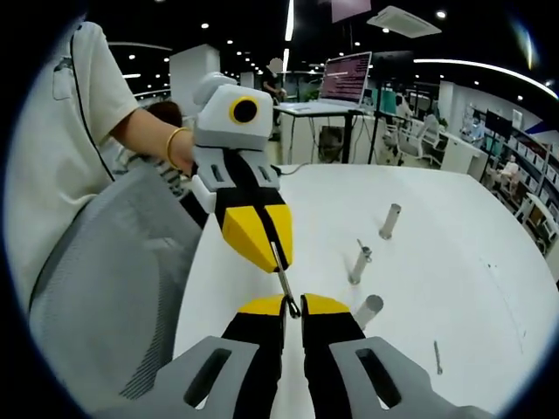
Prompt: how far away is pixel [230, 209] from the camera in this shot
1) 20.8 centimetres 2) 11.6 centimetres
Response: 2) 11.6 centimetres

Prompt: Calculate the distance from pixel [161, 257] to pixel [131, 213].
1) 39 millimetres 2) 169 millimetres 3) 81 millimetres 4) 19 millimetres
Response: 3) 81 millimetres

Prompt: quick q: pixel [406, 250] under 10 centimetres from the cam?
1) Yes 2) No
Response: 2) No

